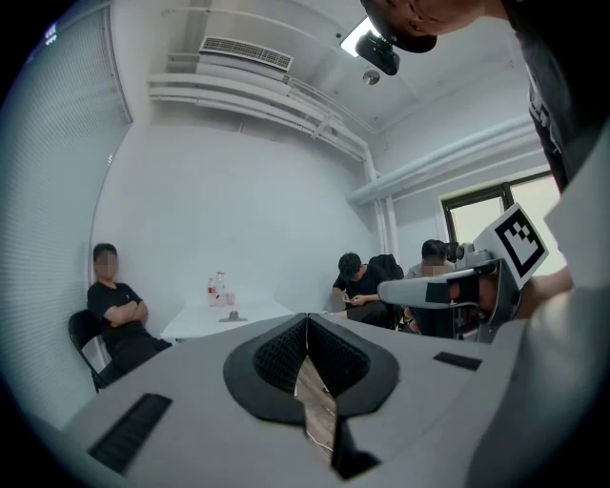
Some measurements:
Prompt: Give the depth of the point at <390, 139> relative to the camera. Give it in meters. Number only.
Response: 1.74

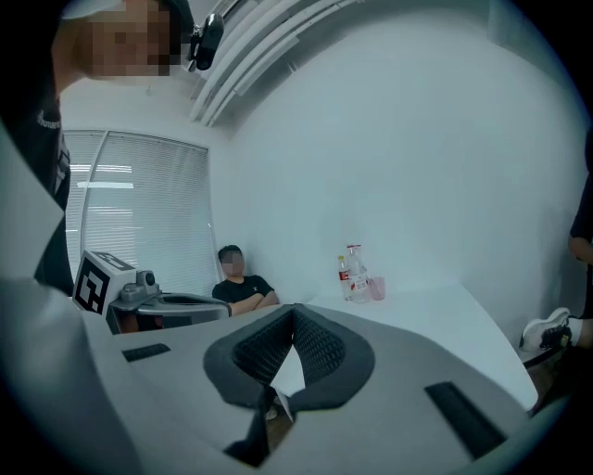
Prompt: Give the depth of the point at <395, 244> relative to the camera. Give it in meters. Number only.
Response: 0.58

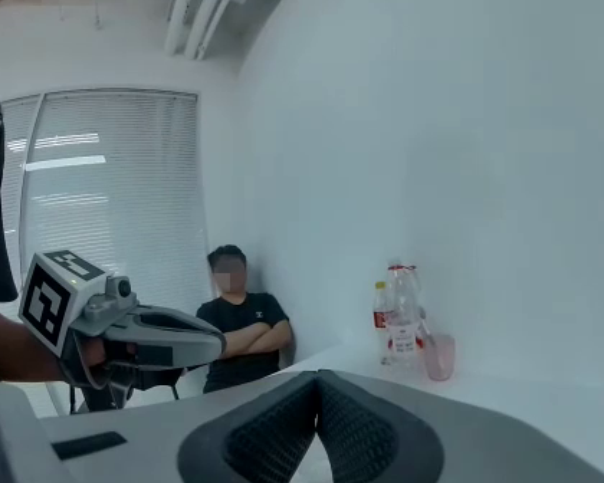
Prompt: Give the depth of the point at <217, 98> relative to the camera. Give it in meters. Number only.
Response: 1.45

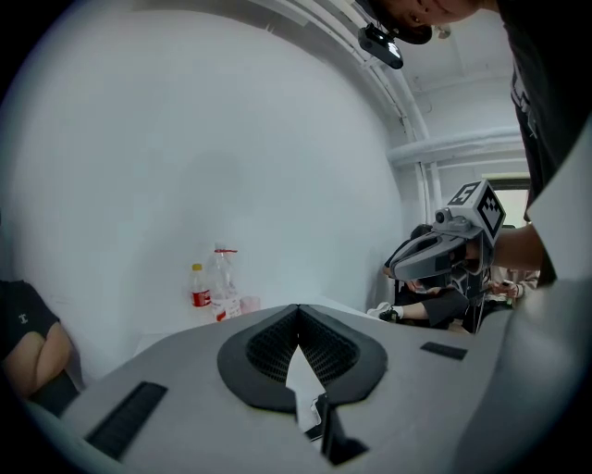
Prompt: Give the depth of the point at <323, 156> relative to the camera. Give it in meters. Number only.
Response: 0.71

